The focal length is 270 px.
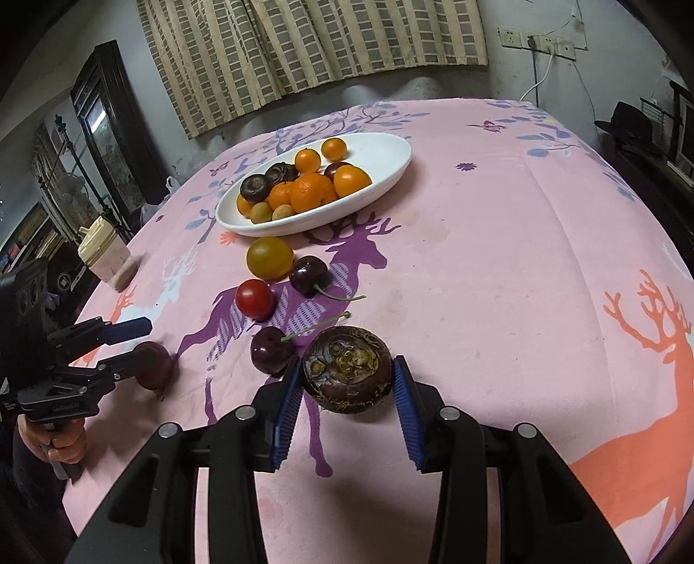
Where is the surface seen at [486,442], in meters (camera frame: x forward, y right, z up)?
(0.067, 0.043, -0.046)

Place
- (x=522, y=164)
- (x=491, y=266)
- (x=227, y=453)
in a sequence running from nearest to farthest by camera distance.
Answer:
(x=227, y=453) → (x=491, y=266) → (x=522, y=164)

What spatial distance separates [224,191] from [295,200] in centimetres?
29.3

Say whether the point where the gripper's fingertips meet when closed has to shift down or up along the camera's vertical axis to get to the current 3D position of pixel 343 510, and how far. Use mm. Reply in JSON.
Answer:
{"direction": "down", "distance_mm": 69}

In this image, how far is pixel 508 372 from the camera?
0.122 m

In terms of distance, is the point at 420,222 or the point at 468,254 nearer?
the point at 468,254

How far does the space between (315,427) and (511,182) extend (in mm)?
282

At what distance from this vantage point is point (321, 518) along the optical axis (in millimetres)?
99

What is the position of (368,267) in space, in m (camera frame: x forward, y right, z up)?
(0.205, 0.015, 0.021)

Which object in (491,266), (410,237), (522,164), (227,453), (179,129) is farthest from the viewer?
(179,129)

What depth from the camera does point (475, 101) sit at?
0.449 m

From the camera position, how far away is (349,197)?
21.6 cm

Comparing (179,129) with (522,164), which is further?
(179,129)

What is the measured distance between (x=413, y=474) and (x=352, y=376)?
60 millimetres

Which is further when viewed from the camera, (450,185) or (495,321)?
(450,185)

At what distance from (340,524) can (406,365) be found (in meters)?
0.088

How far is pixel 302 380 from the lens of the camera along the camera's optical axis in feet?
0.374

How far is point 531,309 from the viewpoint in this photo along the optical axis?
0.459 ft

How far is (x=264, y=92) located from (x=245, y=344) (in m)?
0.997

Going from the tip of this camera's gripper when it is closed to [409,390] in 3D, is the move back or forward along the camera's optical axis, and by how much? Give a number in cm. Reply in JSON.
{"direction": "back", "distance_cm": 3.7}

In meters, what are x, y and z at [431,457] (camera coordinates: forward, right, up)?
(0.064, 0.024, -0.047)

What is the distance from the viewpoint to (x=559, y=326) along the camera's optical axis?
12.5 cm

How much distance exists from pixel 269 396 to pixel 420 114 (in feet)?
1.918

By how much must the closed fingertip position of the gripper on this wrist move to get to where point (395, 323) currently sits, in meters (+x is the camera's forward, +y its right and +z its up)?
(0.038, 0.028, 0.019)

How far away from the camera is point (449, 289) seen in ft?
0.560

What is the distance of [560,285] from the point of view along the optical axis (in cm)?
14.0

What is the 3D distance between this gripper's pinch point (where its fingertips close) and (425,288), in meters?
0.082
